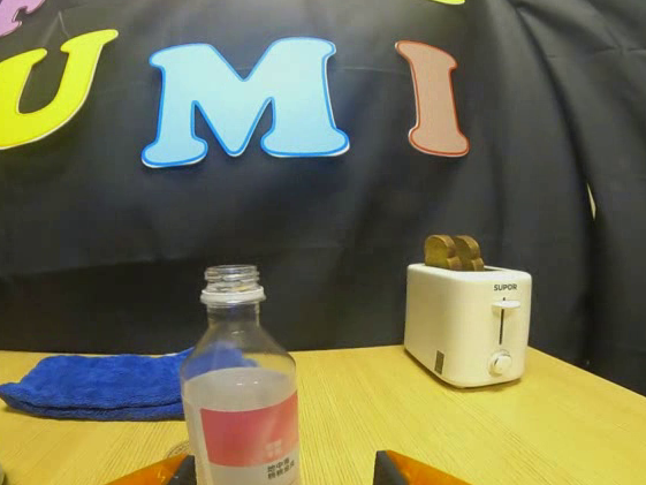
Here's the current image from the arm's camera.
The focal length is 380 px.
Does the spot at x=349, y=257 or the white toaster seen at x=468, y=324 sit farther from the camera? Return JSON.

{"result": "spot at x=349, y=257"}

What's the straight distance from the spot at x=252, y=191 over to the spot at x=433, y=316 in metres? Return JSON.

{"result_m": 0.360}

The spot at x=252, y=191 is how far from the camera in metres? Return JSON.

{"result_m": 0.605}

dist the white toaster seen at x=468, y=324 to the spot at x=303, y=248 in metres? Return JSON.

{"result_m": 0.313}

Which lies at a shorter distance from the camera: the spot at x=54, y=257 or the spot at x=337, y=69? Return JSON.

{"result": "spot at x=54, y=257"}

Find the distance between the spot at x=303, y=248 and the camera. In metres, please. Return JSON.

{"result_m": 0.615}

